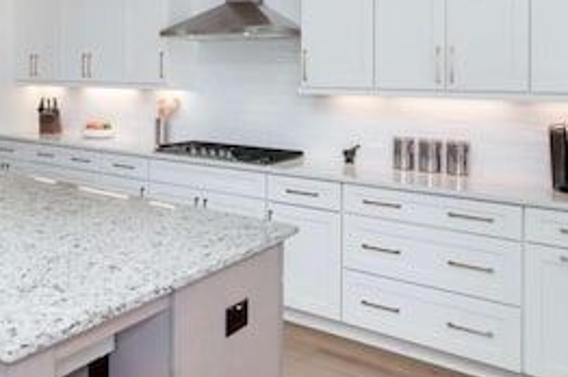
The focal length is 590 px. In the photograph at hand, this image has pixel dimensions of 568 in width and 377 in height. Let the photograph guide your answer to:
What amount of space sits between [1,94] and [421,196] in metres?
3.41

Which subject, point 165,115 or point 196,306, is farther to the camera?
point 165,115

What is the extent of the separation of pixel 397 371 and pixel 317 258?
24.7 inches

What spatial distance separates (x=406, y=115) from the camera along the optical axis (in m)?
3.58

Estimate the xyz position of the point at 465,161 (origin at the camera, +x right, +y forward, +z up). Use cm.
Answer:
(90, 346, 17)

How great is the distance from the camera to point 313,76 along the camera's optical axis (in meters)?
3.48

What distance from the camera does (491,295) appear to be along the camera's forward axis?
9.89ft

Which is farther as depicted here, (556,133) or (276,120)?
(276,120)

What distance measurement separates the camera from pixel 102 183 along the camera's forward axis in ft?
13.2

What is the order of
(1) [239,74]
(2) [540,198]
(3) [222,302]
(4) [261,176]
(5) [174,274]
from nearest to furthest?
(5) [174,274] < (3) [222,302] < (2) [540,198] < (4) [261,176] < (1) [239,74]

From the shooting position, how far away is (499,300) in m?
3.00

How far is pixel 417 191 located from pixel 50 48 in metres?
3.00

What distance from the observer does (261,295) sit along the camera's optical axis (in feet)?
6.40

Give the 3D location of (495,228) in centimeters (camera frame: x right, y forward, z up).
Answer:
(88, 295, -15)

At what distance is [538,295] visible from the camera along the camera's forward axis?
2.93 metres

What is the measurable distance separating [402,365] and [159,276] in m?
2.05

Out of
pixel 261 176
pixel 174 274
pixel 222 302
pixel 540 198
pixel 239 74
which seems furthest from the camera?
pixel 239 74

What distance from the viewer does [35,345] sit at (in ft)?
3.42

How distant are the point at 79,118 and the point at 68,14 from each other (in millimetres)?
917

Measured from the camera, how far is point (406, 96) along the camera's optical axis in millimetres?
3331

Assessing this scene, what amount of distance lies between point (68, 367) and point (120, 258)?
338mm

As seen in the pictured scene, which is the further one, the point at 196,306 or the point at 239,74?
the point at 239,74

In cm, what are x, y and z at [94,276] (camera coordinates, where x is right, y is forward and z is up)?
(-46, 140, -21)
